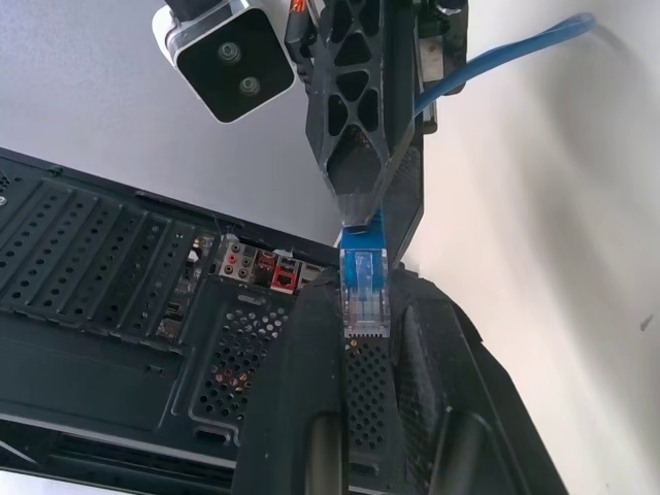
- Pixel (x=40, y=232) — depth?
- 28.7 centimetres
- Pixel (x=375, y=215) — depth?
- 10.2 centimetres
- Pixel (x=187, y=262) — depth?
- 31.6 centimetres
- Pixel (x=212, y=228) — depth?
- 33.5 centimetres
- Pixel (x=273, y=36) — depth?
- 15.5 centimetres
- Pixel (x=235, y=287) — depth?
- 31.9 centimetres
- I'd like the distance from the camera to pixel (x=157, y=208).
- 33.0 centimetres
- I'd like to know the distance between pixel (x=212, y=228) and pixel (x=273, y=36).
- 20.6 centimetres
